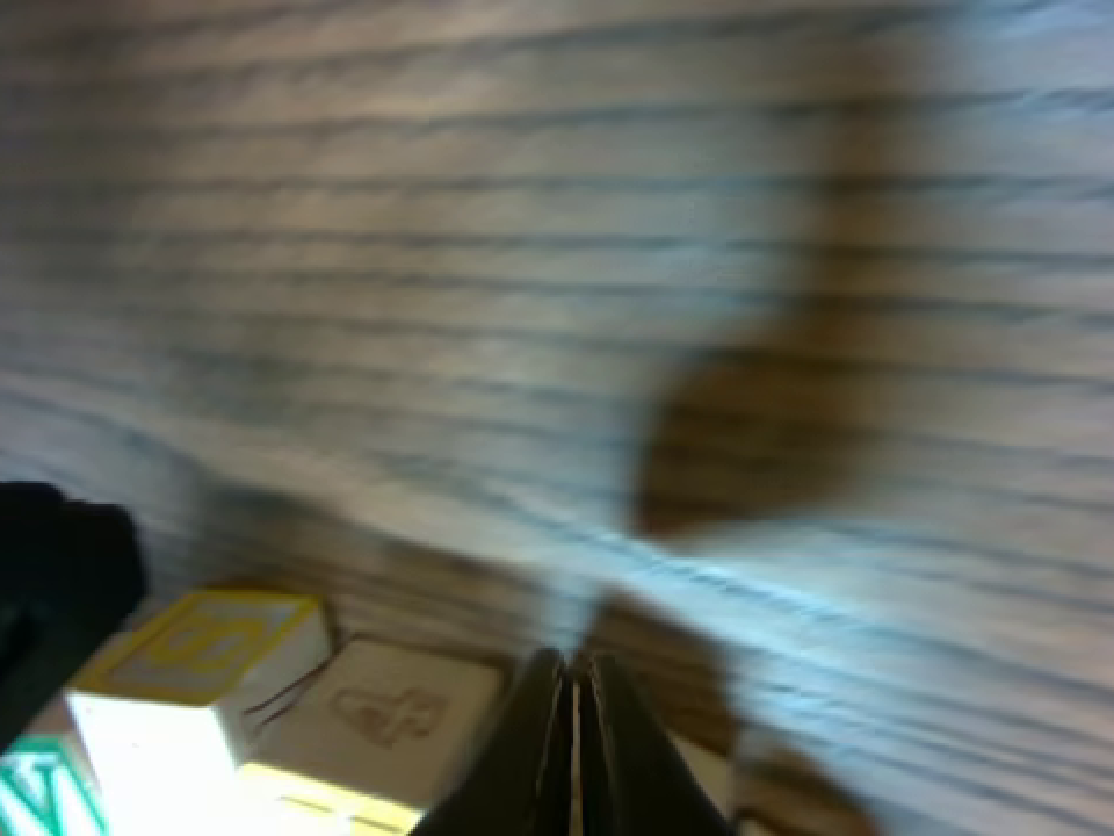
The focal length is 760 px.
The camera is 9.5cm above the tabletop.
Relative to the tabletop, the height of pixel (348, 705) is 1.6cm.
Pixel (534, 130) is 0.0cm above the tabletop.
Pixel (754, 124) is 0.0cm above the tabletop.
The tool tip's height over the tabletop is 2.2cm.
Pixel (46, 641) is 4.2cm above the tabletop.
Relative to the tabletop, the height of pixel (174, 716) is 2.9cm.
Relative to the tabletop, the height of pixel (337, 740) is 2.2cm.
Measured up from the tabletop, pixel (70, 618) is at 3.9cm.
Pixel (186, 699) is 2.8cm above the tabletop.
